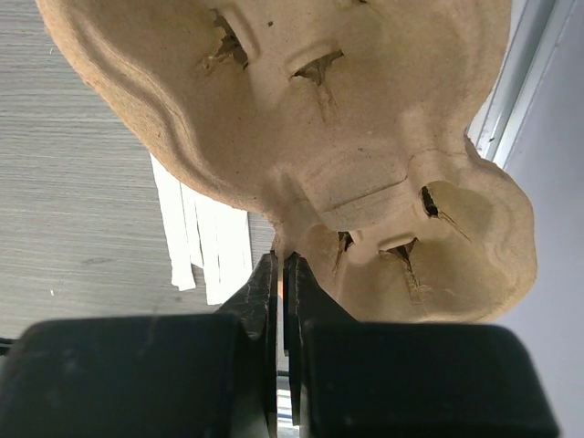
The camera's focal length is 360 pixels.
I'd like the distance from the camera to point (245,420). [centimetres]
Roughly 4.8 centimetres
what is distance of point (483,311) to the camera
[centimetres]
Roughly 14.8 centimetres
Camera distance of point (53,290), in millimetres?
Roughly 364 millimetres
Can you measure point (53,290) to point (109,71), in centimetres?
Roughly 34.9 centimetres
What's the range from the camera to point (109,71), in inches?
Roughly 3.9 inches
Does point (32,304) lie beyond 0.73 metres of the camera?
No
